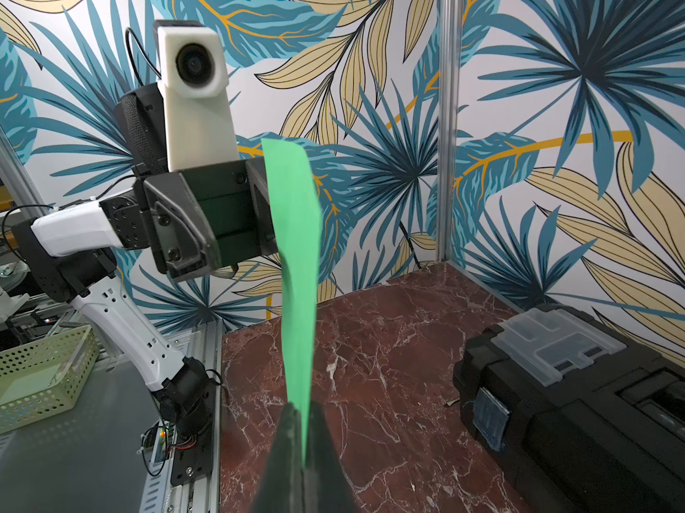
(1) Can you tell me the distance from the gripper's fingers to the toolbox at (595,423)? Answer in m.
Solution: 0.389
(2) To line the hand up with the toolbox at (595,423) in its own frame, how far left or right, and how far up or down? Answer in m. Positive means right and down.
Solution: (0.306, 0.198)
